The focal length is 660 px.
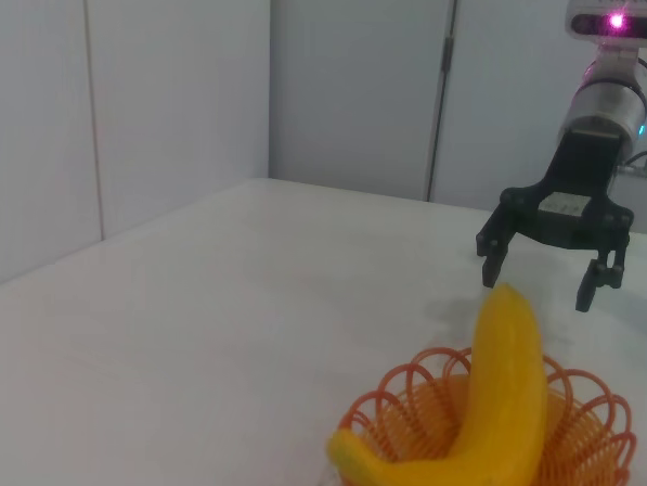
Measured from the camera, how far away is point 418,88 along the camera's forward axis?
87.7 cm

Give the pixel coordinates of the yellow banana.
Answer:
(495, 421)

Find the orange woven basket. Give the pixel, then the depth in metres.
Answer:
(587, 447), 0.331 metres

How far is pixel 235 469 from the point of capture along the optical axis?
1.127 ft

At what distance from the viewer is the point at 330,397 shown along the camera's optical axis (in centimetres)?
41.2

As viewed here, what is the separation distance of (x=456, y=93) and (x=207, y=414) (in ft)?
1.995

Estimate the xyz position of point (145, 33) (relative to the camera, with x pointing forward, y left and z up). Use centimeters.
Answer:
(66.4, 17.6, 20.9)

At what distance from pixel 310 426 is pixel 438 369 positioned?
0.109 metres

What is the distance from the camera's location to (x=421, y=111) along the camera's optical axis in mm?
884

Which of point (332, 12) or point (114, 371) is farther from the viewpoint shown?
point (332, 12)

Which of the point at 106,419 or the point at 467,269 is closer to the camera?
the point at 106,419

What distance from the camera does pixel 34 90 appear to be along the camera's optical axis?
0.546m

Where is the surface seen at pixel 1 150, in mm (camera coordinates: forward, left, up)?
(526, 253, 73)

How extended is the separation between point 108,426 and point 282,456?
0.331 ft

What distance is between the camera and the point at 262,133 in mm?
949

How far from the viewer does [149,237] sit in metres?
0.682

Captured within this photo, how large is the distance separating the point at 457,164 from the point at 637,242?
24.7 centimetres

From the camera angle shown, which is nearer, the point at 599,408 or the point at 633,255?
the point at 599,408

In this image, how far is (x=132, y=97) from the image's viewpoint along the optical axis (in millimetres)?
663
